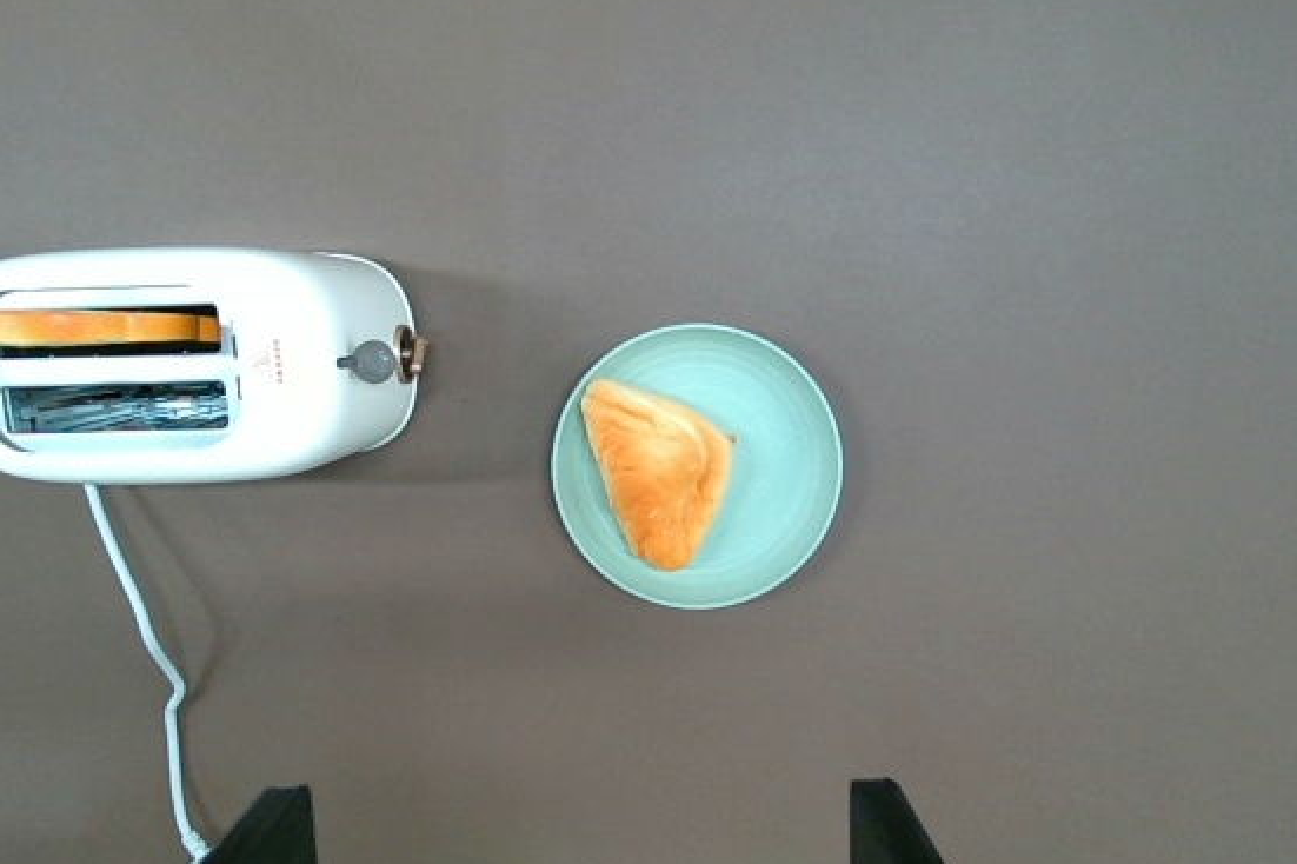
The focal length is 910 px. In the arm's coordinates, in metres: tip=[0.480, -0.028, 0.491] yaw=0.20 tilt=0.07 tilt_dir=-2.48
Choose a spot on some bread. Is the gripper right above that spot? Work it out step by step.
Bread: at (662, 460)
Where the gripper would land: (680, 433)
Gap right in the image: about -0.012 m
Gap up in the image: about -0.017 m
Image right, in the arm's axes = (cos(yaw), sin(yaw)) = (cos(0.20), sin(0.20)) = (0.980, 0.199)
Image up, in the arm's axes = (-sin(yaw), cos(yaw)) = (-0.199, 0.980)
Move = gap right * image right + gap up * image up = -0.012 * (0.980, 0.199) + (-0.017) * (-0.199, 0.980) = (-0.008, -0.019) m
Target = tip + move = (0.480, -0.028) + (-0.008, -0.019) = (0.472, -0.047) m
Distance to move = sqrt((-0.008)^2 + (-0.019)^2) = 0.021 m
Lined up (within 0.02 m)? 0.021 >= 0.02, so no
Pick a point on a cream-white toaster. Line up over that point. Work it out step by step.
Cream-white toaster: at (285, 373)
Where the gripper would land: (680, 433)
Gap right in the image: about -0.205 m
Gap up in the image: about 0.052 m
Image right, in the arm's axes = (cos(yaw), sin(yaw)) = (cos(0.20), sin(0.20)) = (0.980, 0.199)
Image up, in the arm's axes = (-sin(yaw), cos(yaw)) = (-0.199, 0.980)
Move = gap right * image right + gap up * image up = -0.205 * (0.980, 0.199) + 0.052 * (-0.199, 0.980) = (-0.211, 0.010) m
Target = tip + move = (0.480, -0.028) + (-0.211, 0.010) = (0.269, -0.018) m
Distance to move = sqrt((-0.211)^2 + 0.010^2) = 0.211 m
Already lined up (within 0.02 m)? 0.211 >= 0.02, so no
